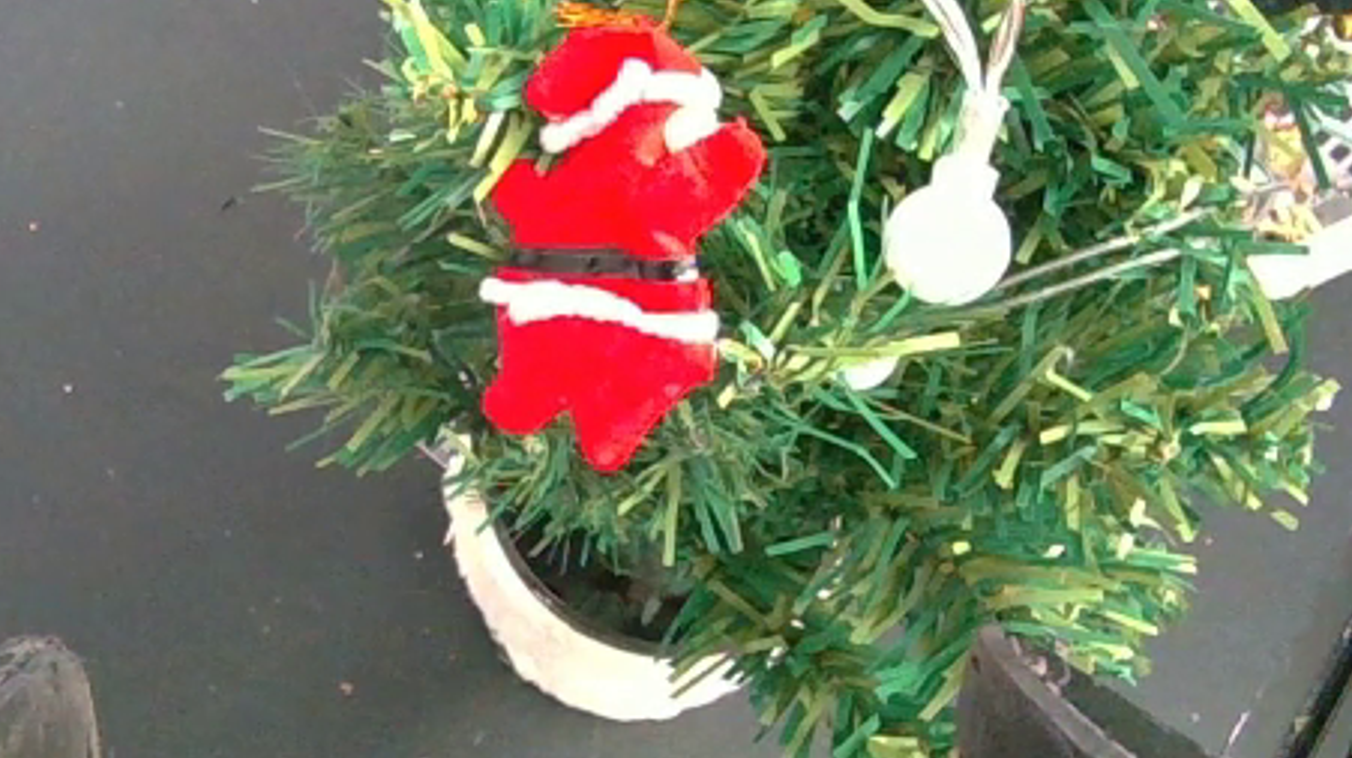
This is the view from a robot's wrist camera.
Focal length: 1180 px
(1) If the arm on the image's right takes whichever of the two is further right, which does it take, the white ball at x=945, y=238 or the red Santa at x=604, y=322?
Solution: the white ball
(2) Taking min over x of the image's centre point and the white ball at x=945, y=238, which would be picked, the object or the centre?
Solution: the centre
